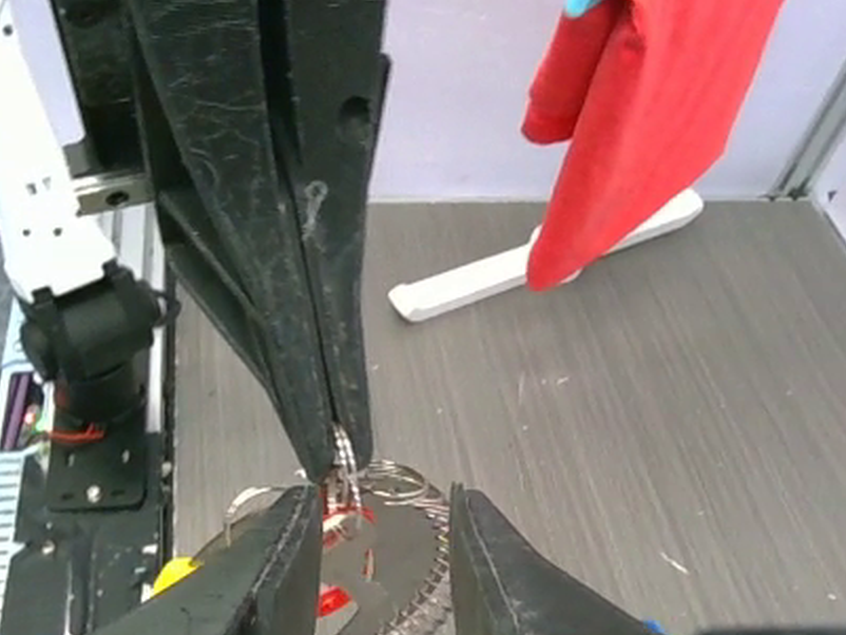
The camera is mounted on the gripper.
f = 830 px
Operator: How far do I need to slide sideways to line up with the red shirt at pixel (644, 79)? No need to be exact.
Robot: 14 cm to the right
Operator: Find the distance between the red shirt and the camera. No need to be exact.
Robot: 47 cm
